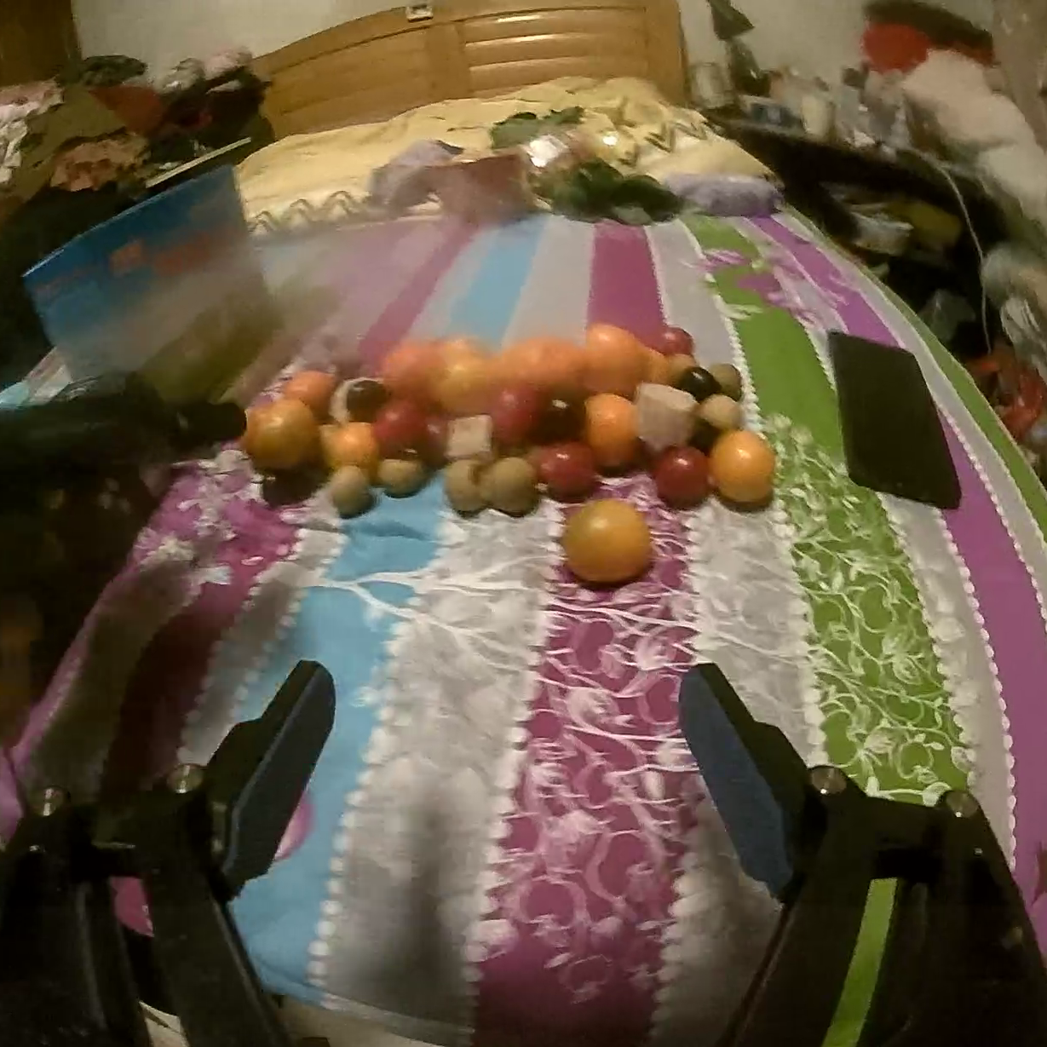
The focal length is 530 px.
Stitching this image onto the left end of a panorama, would the black phone sit nearer the stitch line than the far edge?
a. yes b. no
a
If I drag the tan round fruit located at [608, 548] straight toward the black phone, which way does it move in the image, left or right?
a. right b. left
a
